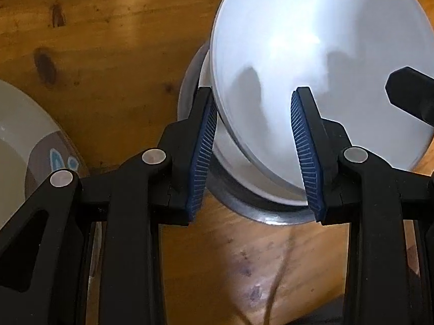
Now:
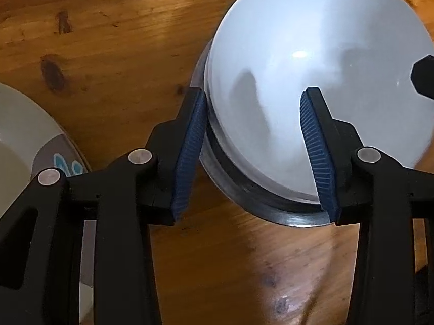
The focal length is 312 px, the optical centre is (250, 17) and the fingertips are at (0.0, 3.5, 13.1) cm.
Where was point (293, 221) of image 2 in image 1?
[267, 218]
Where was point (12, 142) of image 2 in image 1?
[9, 137]
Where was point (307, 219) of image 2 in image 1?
[281, 217]
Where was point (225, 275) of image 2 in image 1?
[208, 264]
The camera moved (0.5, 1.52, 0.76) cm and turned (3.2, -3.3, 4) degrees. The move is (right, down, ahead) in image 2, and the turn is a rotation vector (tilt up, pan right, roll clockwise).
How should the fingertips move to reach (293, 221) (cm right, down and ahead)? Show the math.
Same point in image 1: (267, 218)
Lens distortion: too large to triangulate
Depth ≈ 12.1 cm
Right of the camera ≈ 2.0 cm
Down from the camera ≈ 9.5 cm
From the fingertips = (right, down, depth) − fingertips = (2.0, 9.5, 12.1) − (0.0, 3.5, 13.1) = (2.0, 6.0, -1.0) cm
Is that point where the fingertips would close? no
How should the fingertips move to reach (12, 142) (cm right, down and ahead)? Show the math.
Same point in image 1: (9, 137)
Lens distortion: large, but it has little effect on this depth
With the camera's turn undone = (9, 137) rotated by (-3.2, 3.3, -4) degrees = (40, 168)
Shift in x = 40 − 12 = 28 px
Pixels from centre = 40 − 250 = -210 px
Depth = (focal length × move right − pixels from centre × move ahead) / shift = (312 × 0.5 − (-210) × 0.76) / 28 = (156 − (-159.6)) / 28 = 315.6 / 28 = 11.3 cm
Right of the camera ≈ -11.9 cm
Down from the camera ≈ 6.3 cm
From the fingertips = (right, down, depth) − fingertips = (-11.9, 6.3, 11.3) − (0.0, 3.5, 13.1) = (-11.9, 2.8, -1.8) cm
Is that point where the fingertips would close? no
